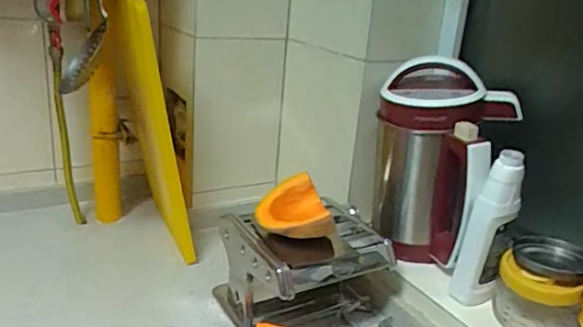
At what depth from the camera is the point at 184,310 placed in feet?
2.678

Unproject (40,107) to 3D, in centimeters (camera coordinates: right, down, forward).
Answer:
(-52.4, -11.8, 109.1)

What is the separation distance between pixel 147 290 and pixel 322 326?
29.3cm

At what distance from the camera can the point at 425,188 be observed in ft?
2.711

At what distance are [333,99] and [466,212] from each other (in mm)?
512

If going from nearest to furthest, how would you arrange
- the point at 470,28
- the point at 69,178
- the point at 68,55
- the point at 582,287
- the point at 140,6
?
the point at 582,287 → the point at 140,6 → the point at 470,28 → the point at 68,55 → the point at 69,178

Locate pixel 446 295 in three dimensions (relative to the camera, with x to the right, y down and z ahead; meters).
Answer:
(0.229, 0.195, 0.771)

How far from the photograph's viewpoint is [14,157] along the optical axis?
120.5 centimetres

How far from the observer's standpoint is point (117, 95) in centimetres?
116.9

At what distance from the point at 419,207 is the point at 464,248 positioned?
0.437ft

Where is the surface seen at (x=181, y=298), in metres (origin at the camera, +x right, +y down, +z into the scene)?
(-0.178, 0.219, 0.847)

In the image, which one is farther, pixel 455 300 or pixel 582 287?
pixel 455 300

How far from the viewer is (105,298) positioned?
84.0cm

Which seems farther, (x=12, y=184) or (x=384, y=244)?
(x=12, y=184)

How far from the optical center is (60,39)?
0.972 metres

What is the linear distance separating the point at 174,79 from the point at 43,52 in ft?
0.837

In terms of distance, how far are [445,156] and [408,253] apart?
6.54 inches

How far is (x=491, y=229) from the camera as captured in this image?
0.673m

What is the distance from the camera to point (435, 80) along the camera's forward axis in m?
0.828

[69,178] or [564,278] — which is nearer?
[564,278]

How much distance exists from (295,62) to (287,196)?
385 mm

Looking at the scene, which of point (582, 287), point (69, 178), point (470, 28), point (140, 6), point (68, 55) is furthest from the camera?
point (69, 178)

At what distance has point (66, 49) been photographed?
987 mm
